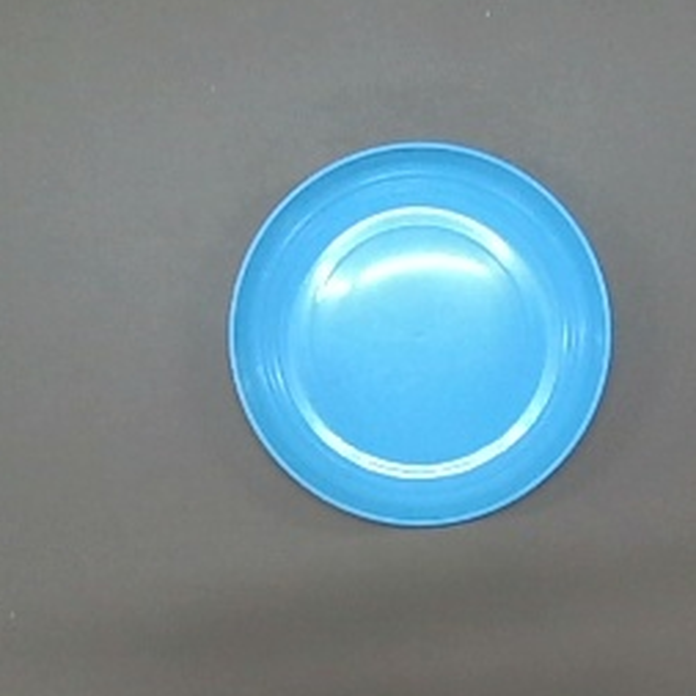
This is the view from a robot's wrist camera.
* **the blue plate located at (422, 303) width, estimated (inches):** 7.8
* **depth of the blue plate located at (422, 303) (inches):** 22.4
